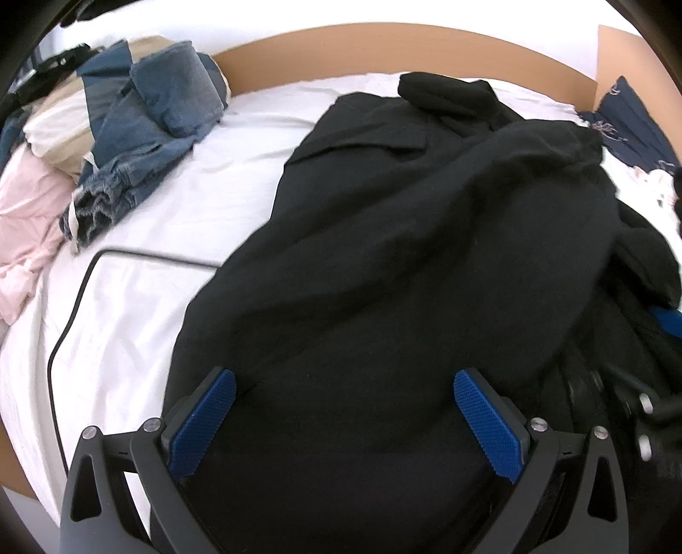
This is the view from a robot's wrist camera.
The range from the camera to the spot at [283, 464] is 86 mm.
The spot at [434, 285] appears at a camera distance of 116 mm.
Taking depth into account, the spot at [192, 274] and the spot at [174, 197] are 173 mm apart.
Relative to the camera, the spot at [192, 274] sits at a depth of 172 mm.
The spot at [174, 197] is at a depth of 266 mm.
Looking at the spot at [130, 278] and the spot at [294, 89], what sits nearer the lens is the spot at [130, 278].
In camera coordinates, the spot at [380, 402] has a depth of 96 mm.
